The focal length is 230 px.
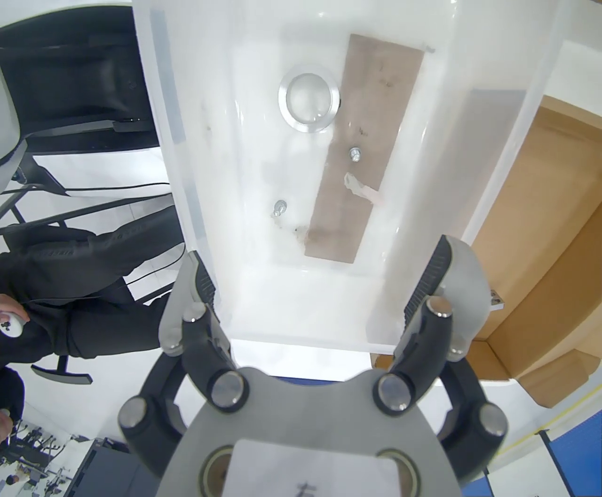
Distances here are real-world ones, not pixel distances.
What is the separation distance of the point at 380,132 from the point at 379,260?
147 mm

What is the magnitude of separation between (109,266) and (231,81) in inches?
28.31

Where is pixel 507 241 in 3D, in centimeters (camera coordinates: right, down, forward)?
(22.9, 0.6, 25.4)

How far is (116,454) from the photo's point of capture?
9.612 feet

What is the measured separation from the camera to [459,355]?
0.258ft

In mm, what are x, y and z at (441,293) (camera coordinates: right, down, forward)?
(51, 22, 85)

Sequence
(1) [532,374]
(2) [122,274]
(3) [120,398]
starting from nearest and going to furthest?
(1) [532,374], (2) [122,274], (3) [120,398]

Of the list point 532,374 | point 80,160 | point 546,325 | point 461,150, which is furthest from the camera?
point 80,160

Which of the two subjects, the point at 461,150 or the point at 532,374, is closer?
the point at 461,150

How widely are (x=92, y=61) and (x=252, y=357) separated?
72.5cm

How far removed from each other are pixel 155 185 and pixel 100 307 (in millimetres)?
511

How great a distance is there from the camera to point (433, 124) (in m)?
0.200

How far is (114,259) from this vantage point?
628mm

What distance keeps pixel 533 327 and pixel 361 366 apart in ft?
0.869

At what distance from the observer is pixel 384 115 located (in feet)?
0.648

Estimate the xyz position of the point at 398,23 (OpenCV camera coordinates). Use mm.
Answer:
(68, -161, 163)

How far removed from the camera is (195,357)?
0.070 metres

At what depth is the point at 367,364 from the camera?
1.343 ft

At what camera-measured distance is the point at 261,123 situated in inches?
8.03

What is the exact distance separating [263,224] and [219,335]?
0.184m

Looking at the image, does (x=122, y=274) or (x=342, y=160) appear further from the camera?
(x=122, y=274)

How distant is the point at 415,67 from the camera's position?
177 millimetres

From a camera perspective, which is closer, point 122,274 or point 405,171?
point 405,171
